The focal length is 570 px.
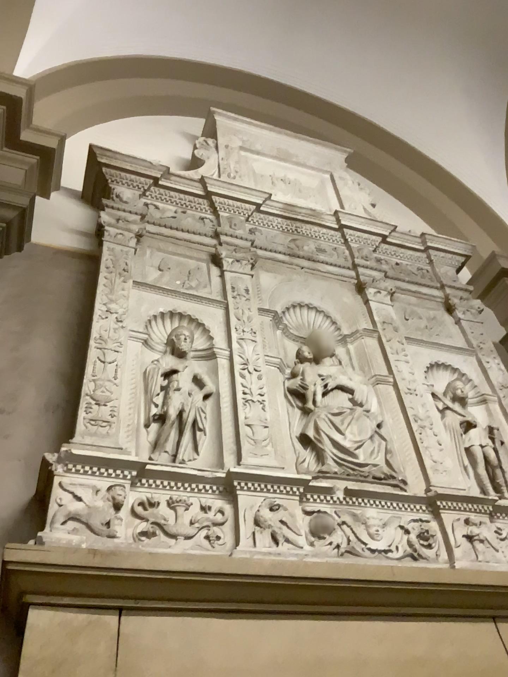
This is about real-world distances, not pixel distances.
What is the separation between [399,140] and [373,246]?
1475 mm

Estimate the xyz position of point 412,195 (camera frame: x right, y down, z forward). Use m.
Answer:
(1.21, -1.09, 4.38)

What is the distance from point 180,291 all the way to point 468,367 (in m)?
1.49

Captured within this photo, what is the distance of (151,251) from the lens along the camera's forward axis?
8.78ft

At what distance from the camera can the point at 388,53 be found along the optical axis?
13.8 ft

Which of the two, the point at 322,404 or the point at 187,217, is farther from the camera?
the point at 187,217

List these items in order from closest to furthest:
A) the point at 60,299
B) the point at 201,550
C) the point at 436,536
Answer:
the point at 201,550
the point at 436,536
the point at 60,299

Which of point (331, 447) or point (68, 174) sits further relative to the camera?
point (68, 174)

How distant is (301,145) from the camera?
3.84m

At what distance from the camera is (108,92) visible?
3592 mm

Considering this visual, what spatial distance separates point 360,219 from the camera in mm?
3385

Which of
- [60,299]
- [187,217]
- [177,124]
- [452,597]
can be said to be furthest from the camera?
[177,124]

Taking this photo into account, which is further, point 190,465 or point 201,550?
point 190,465

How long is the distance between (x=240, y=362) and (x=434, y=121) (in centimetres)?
292

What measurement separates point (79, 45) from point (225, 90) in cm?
115

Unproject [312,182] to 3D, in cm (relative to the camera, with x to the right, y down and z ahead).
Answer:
(36, -97, 357)

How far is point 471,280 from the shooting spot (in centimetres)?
353

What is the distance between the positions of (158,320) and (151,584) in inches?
45.8

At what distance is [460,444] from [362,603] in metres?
1.03

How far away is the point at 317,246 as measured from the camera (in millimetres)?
3168

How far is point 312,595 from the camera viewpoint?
1.64 metres

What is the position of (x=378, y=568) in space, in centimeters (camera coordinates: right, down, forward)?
(37, 70, 172)

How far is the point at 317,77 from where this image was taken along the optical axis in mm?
4305
